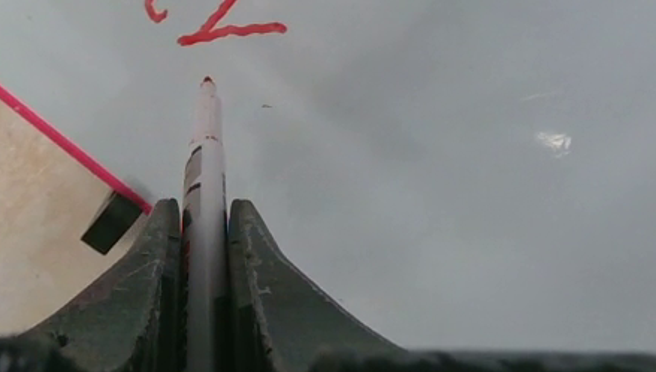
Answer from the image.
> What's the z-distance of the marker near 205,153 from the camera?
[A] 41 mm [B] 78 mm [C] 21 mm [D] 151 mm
D
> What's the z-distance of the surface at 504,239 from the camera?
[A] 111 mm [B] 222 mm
B
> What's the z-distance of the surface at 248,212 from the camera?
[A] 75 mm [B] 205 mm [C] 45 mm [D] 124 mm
D
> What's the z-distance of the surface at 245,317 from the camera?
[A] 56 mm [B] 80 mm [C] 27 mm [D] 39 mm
B
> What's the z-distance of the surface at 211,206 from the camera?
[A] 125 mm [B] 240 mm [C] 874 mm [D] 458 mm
A
